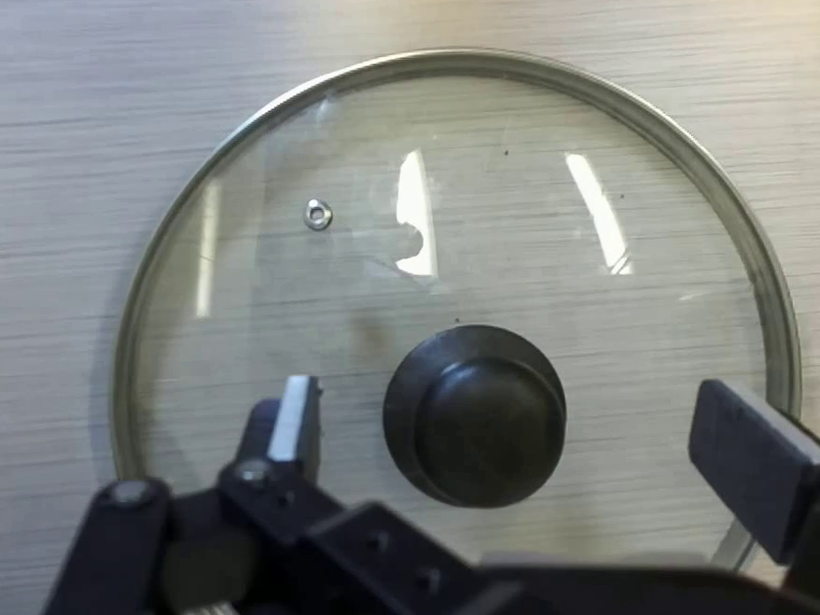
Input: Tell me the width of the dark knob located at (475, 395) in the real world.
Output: around 60 millimetres
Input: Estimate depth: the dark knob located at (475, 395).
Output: around 216 millimetres
